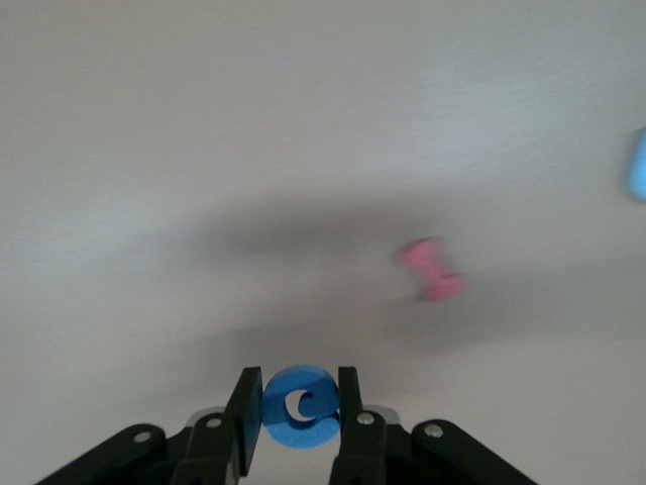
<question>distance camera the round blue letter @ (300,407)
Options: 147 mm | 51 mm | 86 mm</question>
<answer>147 mm</answer>
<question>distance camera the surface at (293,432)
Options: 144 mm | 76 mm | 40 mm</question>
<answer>144 mm</answer>
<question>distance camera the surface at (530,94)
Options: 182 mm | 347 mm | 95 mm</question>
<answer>182 mm</answer>
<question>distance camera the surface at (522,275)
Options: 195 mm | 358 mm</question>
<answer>195 mm</answer>
